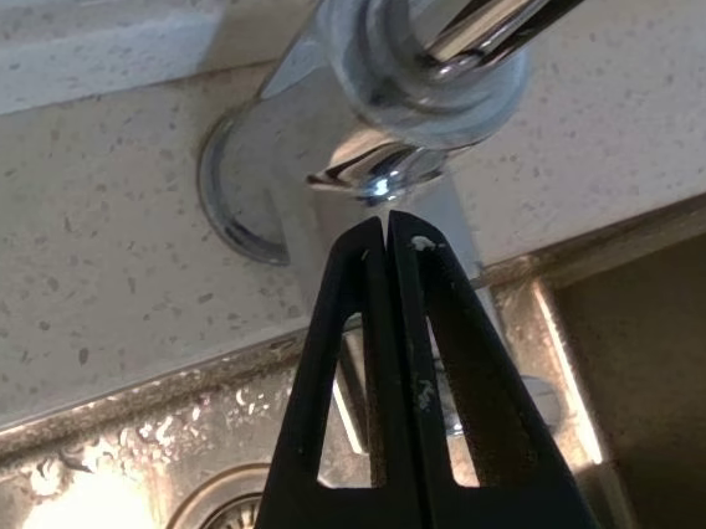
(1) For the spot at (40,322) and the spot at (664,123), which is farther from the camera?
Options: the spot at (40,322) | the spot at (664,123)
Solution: the spot at (664,123)
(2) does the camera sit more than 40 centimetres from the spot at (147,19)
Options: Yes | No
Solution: No
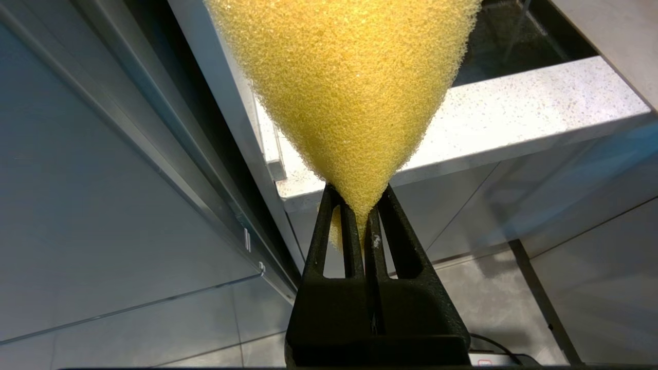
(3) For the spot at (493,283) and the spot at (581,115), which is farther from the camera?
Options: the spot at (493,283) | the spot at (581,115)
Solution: the spot at (493,283)
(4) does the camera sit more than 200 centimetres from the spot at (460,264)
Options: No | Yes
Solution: No
